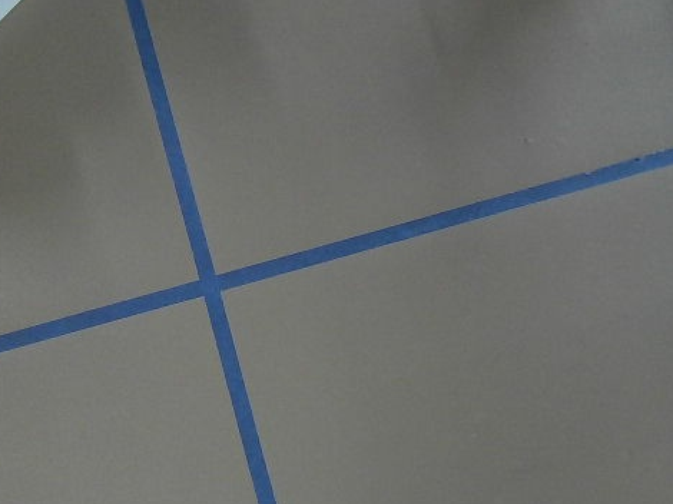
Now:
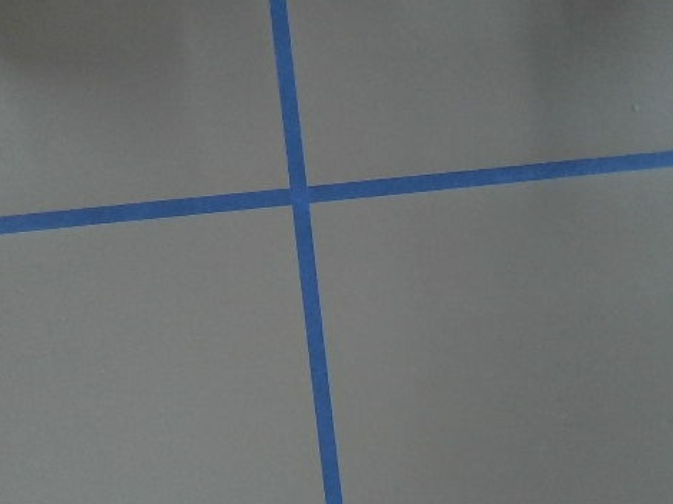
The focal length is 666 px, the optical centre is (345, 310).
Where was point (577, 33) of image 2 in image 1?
[456, 81]
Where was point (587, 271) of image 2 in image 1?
[512, 310]
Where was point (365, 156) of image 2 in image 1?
[268, 236]
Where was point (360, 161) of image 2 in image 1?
[263, 241]
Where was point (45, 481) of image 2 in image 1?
out of view
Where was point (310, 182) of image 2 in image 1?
[218, 271]
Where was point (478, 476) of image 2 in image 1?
out of view
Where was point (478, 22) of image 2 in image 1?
[357, 89]
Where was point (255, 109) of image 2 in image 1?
[155, 211]
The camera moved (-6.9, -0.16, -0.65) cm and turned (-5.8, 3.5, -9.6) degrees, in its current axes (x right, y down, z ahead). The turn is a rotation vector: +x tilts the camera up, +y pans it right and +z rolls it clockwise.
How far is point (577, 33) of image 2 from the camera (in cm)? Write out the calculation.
Match in image 1: (456, 81)
Lens distortion: small
Corrected for the turn = (456, 81) rotated by (5.8, -3.5, 9.6) degrees = (462, 25)
Disparity in x = 462 - 577 = -115 px
Pixels from centre = 462 - 345 = 117 px
Depth = (focal length * move right - pixels from centre * move ahead) / disparity = (666 * (-6.9) - 117 * (-0.65)) / (-115) = (-4595.4 - (-76.05)) / (-115) = -4519.35 / (-115) = 39.3 cm
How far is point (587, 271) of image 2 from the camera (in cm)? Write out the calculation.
Match in image 1: (512, 310)
Lens distortion: small
Corrected for the turn = (512, 310) rotated by (5.8, -3.5, 9.6) degrees = (473, 267)
Disparity in x = 473 - 587 = -114 px
Pixels from centre = 473 - 345 = 128 px
Depth = (focal length * move right - pixels from centre * move ahead) / disparity = (666 * (-6.9) - 128 * (-0.65)) / (-114) = (-4595.4 - (-83.2)) / (-114) = -4512.2 / (-114) = 39.6 cm
